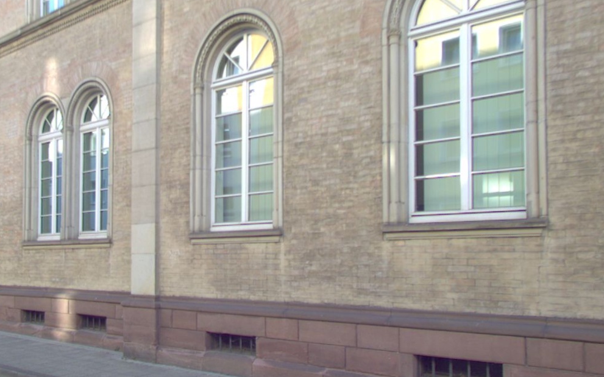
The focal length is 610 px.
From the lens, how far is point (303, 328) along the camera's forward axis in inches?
278

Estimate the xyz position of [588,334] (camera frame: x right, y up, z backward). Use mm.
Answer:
(2347, -1204, -5527)

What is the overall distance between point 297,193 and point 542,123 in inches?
104

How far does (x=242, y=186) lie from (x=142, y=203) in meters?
1.50

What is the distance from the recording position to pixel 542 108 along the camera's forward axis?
601cm

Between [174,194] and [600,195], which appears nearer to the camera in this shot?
[600,195]

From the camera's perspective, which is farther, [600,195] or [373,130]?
[373,130]

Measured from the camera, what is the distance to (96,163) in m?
10.4

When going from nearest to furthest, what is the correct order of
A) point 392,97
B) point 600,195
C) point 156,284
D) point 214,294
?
point 600,195, point 392,97, point 214,294, point 156,284

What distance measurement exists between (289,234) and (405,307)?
163cm

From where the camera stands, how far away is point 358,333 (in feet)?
22.1

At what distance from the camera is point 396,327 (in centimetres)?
646

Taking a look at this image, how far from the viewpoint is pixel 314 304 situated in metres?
7.10

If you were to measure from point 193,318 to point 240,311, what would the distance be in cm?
86

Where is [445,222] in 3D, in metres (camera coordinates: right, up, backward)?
(1.37, -0.34, -6.32)

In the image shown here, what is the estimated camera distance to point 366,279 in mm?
6809

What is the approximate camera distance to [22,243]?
36.3ft

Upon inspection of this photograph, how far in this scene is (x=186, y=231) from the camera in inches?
326

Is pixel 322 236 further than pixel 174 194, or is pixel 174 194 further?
pixel 174 194

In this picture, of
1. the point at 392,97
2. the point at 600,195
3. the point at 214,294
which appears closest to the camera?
the point at 600,195

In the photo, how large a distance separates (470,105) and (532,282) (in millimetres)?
1822

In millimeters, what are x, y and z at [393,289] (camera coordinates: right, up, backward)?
(939, -1042, -6609)

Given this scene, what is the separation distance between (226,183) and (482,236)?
389cm
